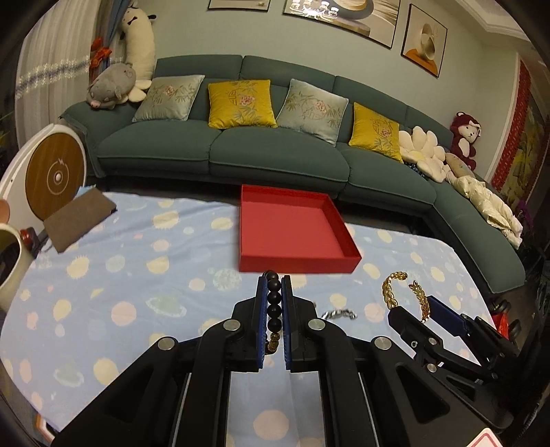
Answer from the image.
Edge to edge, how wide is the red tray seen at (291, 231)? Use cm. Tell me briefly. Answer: For the red tray seen at (291, 231), the width is 25.2 cm.
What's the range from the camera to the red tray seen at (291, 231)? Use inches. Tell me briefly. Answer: The red tray seen at (291, 231) has a depth from the camera of 19.9 in.
